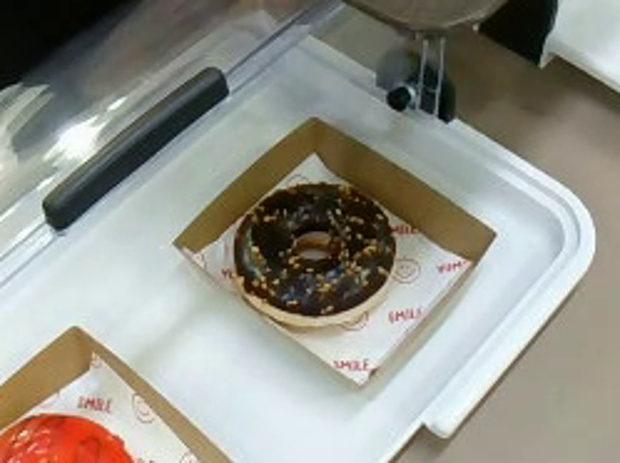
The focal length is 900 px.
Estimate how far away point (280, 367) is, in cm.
50.1
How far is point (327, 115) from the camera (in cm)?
57.8
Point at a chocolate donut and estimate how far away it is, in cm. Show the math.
Location: (314, 245)
Opposite edges: (234, 262), (393, 248)
Size in the image = sqrt((393 - 234)**2 + (262 - 248)**2) = 160 px
Real size ~ 9.1 cm
Distance from the camera = focal length * real size / size in the image = 900 * 9.1 / 160 = 51.2 cm
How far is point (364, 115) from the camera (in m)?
0.576
